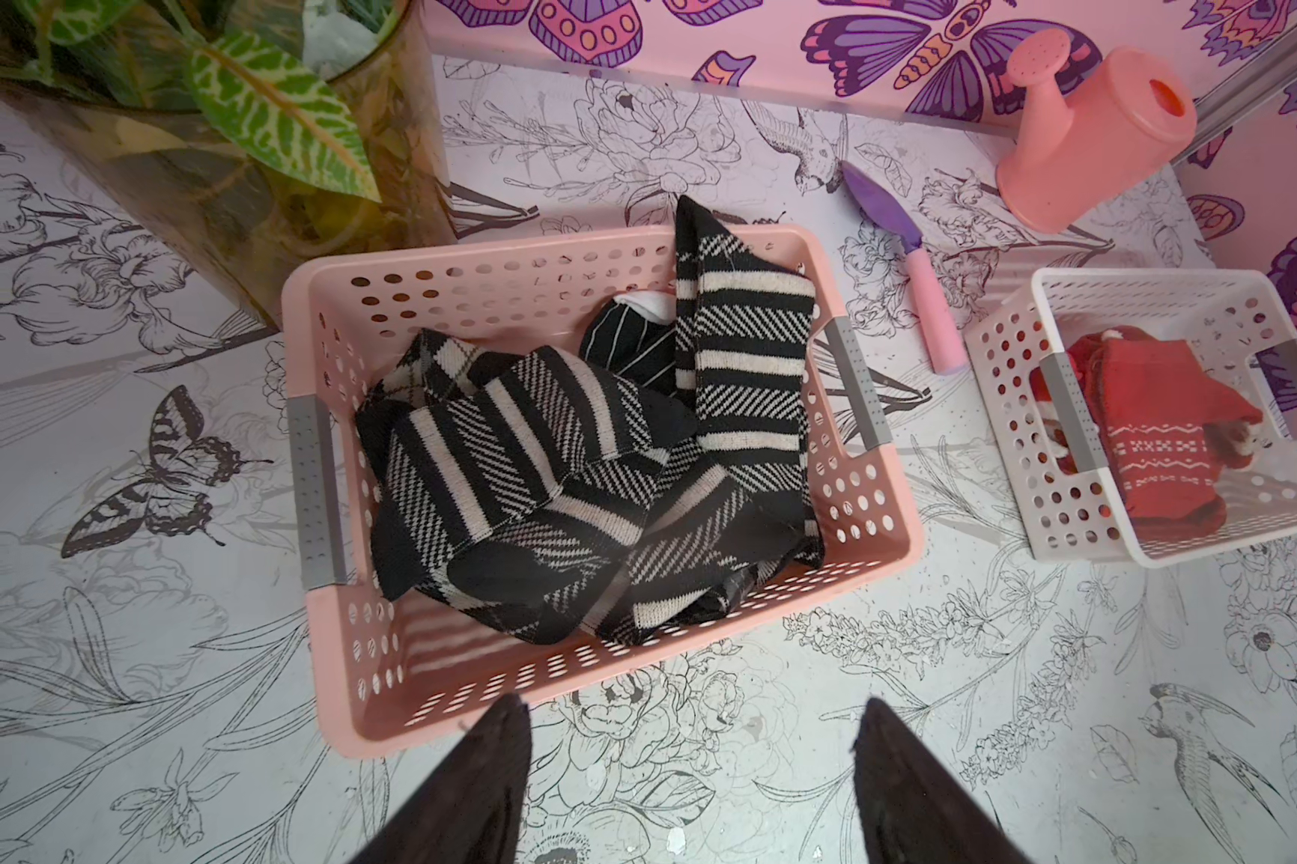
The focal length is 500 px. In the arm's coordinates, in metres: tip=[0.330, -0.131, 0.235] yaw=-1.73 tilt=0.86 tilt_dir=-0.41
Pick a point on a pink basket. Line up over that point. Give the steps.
Pink basket: at (896, 506)
Going straight down, the gripper lands at: (607, 676)
Error right in the picture ≈ 0.159 m
Error up in the picture ≈ 0.079 m
Picture right, in the arm's axes = (cos(yaw), sin(yaw)) = (cos(-1.73), sin(-1.73)) = (-0.159, -0.987)
Picture up, in the arm's axes = (-sin(yaw), cos(yaw)) = (0.987, -0.159)
Move = error right × picture right + error up × picture up = 0.159 × (-0.159, -0.987) + 0.079 × (0.987, -0.159) = (0.053, -0.169) m
Target = tip + move = (0.330, -0.131) + (0.053, -0.169) = (0.383, -0.300) m
Length of the move = √(0.053² + (-0.169)²) = 0.177 m
Lined up before the move (within 0.02 m)? 0.177 ≥ 0.02, so no
